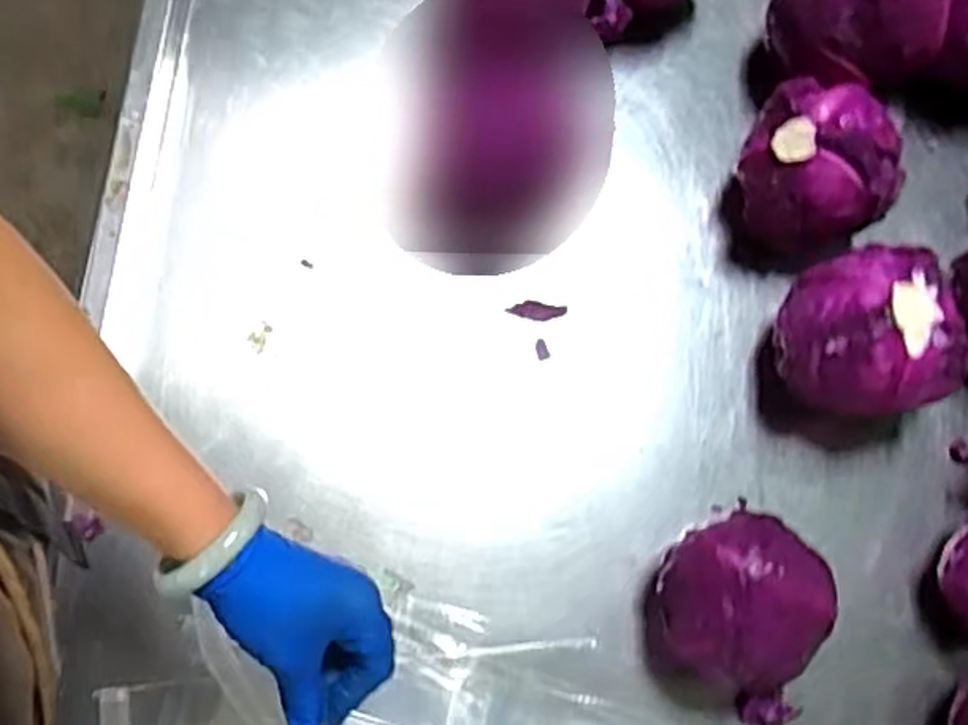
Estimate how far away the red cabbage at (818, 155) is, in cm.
68.4
